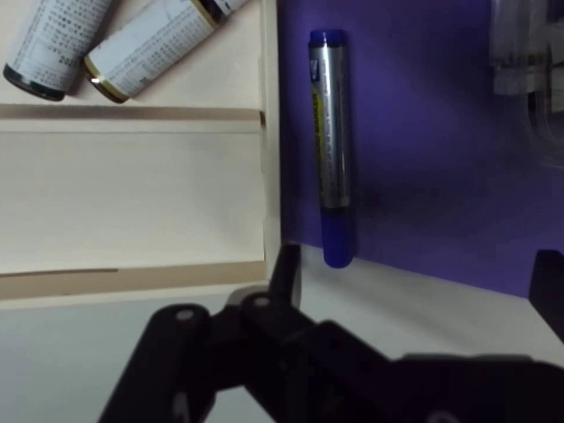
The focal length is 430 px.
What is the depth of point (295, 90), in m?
0.23
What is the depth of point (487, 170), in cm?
26.4
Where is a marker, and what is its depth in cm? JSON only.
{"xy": [329, 39], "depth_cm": 20.7}
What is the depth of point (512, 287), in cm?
30.3
